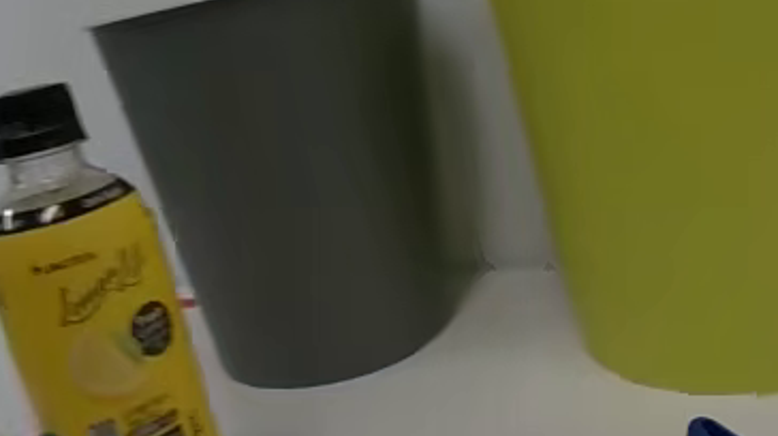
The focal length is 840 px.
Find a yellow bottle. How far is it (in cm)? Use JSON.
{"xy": [107, 392], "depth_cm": 28.9}
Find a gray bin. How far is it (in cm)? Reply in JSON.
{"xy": [285, 165], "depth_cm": 44.9}
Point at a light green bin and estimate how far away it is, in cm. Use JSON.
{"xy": [712, 131], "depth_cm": 35.6}
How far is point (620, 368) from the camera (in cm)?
43.4
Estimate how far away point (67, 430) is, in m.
0.29
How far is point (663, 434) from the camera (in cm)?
37.8
